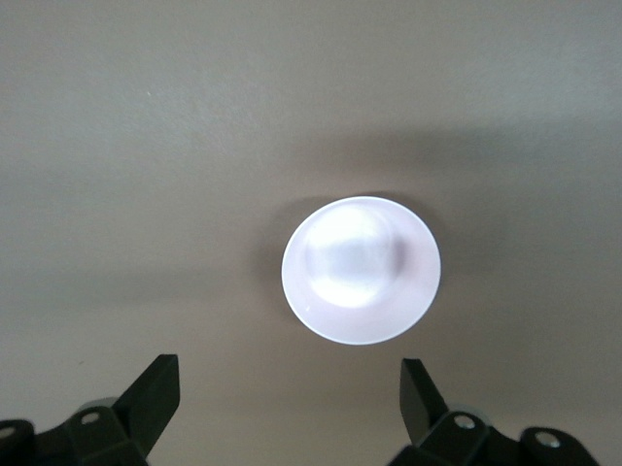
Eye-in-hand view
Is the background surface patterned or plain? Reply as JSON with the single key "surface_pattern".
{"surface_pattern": "plain"}
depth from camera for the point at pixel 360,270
Its depth is about 318 millimetres.
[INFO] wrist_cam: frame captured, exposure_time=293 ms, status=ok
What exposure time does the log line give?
293 ms
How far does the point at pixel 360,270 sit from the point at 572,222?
They're about 181 millimetres apart.
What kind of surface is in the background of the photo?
A plain greyish-beige surface
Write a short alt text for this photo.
Round white bowl between black gripper fingers
